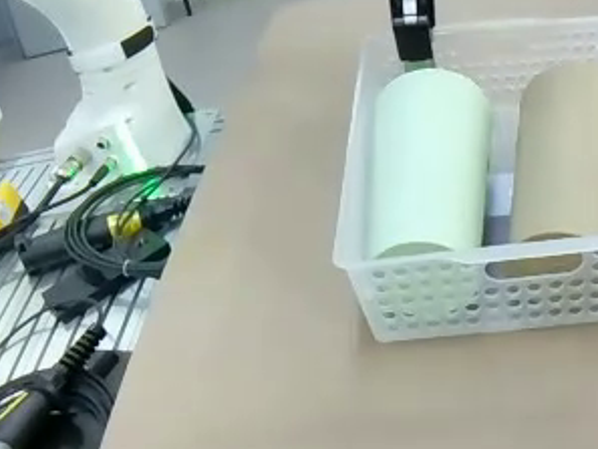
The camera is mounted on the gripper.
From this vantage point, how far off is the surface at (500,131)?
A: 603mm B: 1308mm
A
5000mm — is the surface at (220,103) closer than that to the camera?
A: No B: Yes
B
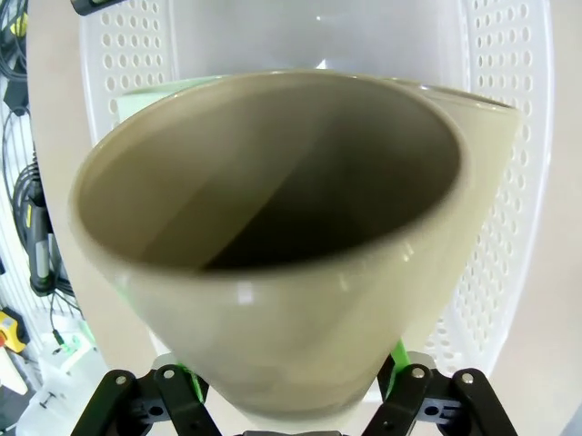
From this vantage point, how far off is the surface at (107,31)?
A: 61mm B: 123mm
B
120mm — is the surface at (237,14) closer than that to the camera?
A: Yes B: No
B
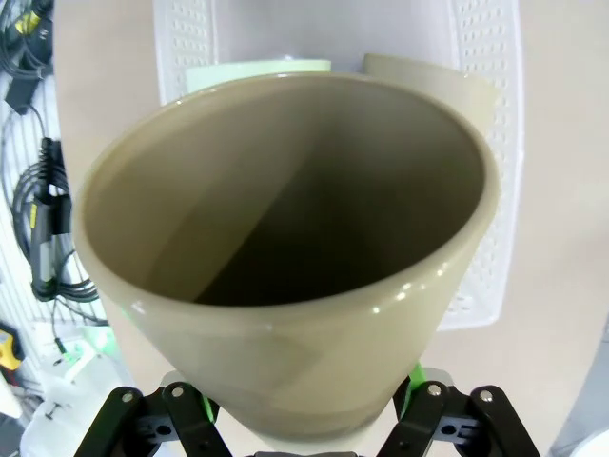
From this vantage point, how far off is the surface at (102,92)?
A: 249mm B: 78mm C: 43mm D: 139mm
A
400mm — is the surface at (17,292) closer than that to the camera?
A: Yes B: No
B
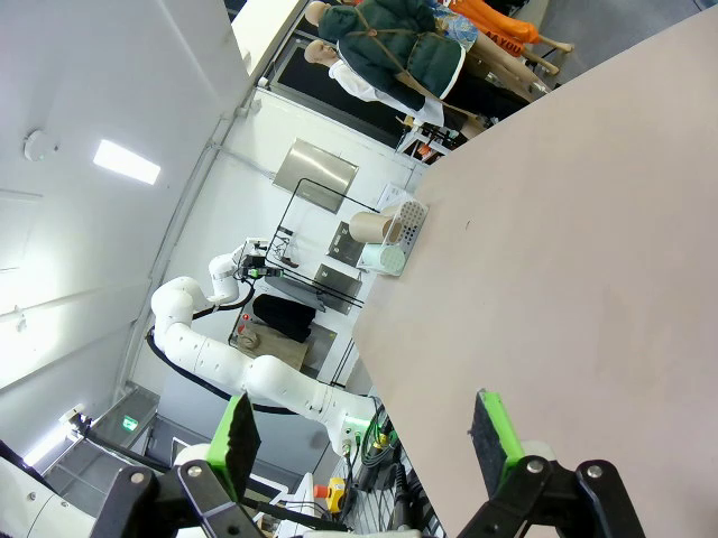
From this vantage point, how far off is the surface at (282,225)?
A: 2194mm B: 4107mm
B
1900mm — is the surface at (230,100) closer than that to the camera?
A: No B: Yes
A
